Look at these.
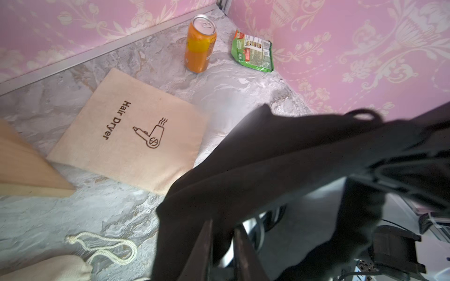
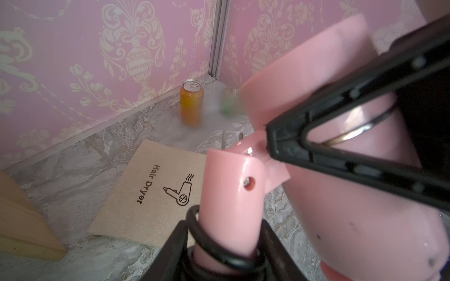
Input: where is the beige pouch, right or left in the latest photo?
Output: left
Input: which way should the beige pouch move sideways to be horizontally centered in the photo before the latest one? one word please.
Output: right
